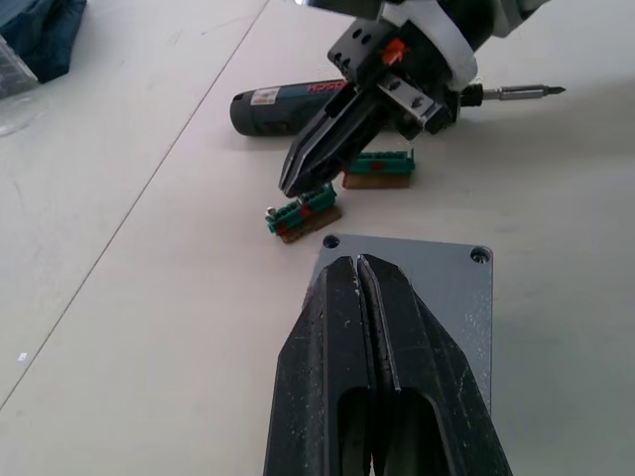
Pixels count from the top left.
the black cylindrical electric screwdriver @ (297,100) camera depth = 25.9 centimeters
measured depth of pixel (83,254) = 26.4 centimeters
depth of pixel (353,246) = 14.7 centimeters
